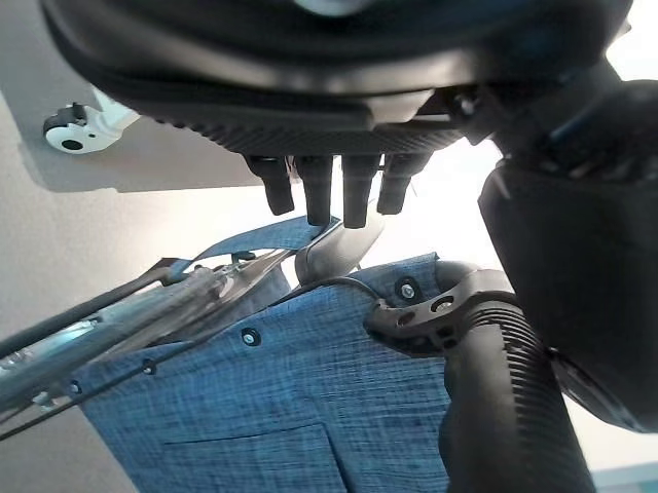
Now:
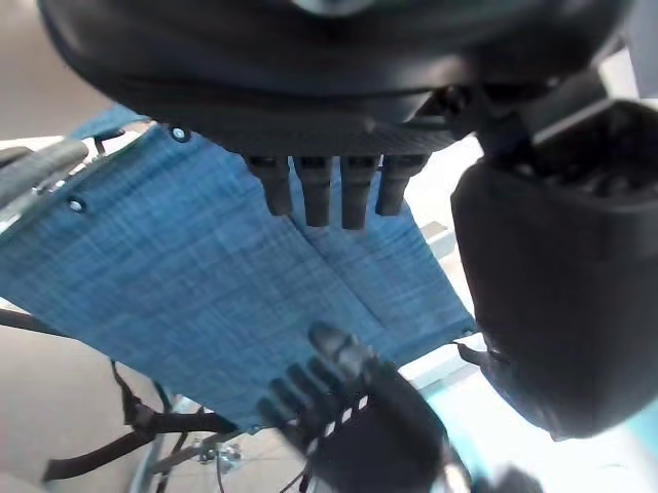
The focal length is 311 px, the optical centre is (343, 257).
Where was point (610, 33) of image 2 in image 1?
on the gripper
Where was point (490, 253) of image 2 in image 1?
on the gripper
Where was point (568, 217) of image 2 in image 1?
on the gripper
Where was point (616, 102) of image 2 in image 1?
on the gripper
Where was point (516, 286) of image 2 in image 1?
on the gripper
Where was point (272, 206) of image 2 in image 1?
on the gripper
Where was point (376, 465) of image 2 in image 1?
out of view
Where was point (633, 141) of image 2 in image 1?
on the gripper
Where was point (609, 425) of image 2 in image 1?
out of view
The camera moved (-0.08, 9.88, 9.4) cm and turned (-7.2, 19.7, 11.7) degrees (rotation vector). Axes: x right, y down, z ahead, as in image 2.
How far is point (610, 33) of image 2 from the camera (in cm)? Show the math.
In image 1: it moves with the camera, so can't triangulate
Depth by eye ≈ 4.2 cm
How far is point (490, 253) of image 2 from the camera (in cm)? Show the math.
In image 1: it moves with the camera, so can't triangulate
Depth by eye ≈ 7.2 cm
